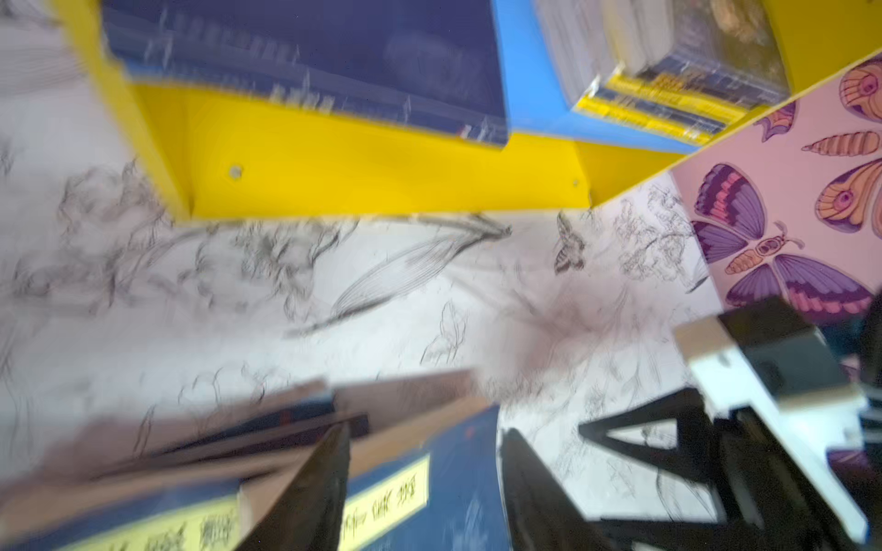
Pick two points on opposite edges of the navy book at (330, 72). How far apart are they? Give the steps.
Real span: about 18.3 cm
Opposite edges: (129, 72), (500, 72)
Span in the image = 500 - 129 = 371 px
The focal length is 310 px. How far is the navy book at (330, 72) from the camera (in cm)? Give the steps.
Distance from the camera = focal length * real span / span in the image = 310 * 18.3 / 371 = 15.3 cm
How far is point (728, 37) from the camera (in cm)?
24.0
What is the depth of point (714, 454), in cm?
20.2
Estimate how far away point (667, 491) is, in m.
0.36
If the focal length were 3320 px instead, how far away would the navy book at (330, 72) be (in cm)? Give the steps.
Distance from the camera = focal length * real span / span in the image = 3320 * 18.3 / 371 = 163.8 cm
